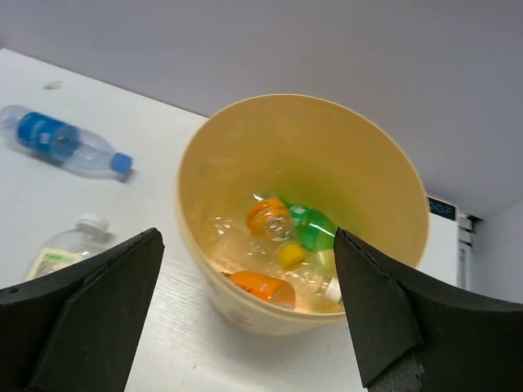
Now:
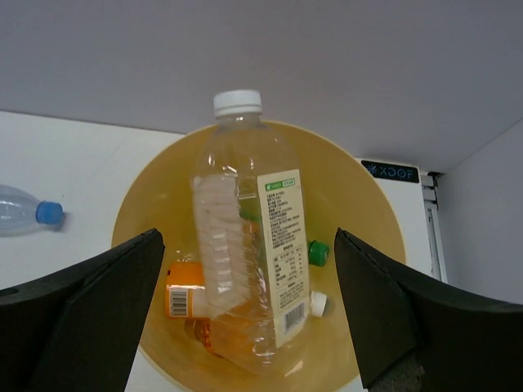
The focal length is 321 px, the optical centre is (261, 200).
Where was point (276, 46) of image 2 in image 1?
[345, 59]
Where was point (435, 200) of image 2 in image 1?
[470, 243]
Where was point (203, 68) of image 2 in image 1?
[279, 70]
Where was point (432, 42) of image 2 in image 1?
[484, 75]
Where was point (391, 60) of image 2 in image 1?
[444, 88]
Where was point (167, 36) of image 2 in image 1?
[258, 37]
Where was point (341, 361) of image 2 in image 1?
hidden
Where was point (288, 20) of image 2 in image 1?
[360, 37]
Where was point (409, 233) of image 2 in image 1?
[438, 264]
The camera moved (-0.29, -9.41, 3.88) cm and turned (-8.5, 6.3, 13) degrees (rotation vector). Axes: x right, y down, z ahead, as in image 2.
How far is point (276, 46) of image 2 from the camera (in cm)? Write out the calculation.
Same point in image 1: (345, 59)
Lens distortion: small
Corrected for the turn = (345, 59) rotated by (8.5, -6.3, -13) degrees = (273, -12)
Parallax in y = -12 - 46 = -58 px
Pixels from centre = -12 - 200 = -212 px
Depth = (focal length × move down - pixels from centre × move ahead) / parallax = (321 × (-9.41) - (-212) × 3.88) / (-58) = (-3020.61 - (-822.56)) / (-58) = -2198.05 / (-58) = 37.9 cm
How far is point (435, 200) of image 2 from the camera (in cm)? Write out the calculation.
Same point in image 1: (470, 243)
Lens distortion: small
Corrected for the turn = (470, 243) rotated by (8.5, -6.3, -13) degrees = (422, 153)
Parallax in y = 153 - 200 = -47 px
Pixels from centre = 153 - 200 = -47 px
Depth = (focal length × move down - pixels from centre × move ahead) / parallax = (321 × (-9.41) - (-47) × 3.88) / (-47) = (-3020.61 - (-182.36)) / (-47) = -2838.25 / (-47) = 60.4 cm
